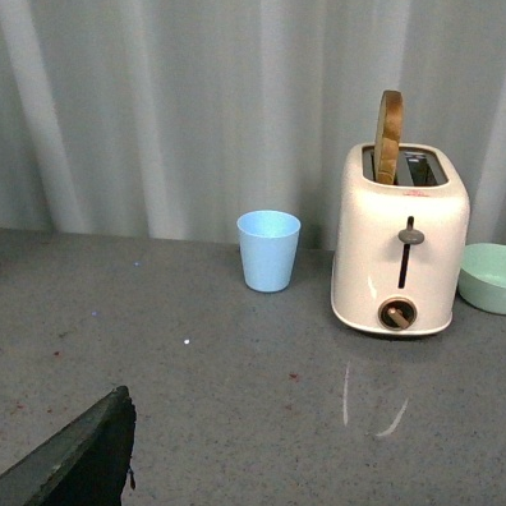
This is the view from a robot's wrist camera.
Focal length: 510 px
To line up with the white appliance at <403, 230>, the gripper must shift right.
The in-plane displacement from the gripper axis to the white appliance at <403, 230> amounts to 92 millimetres to the right and 113 millimetres down.
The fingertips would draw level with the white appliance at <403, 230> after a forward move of 367 millimetres.
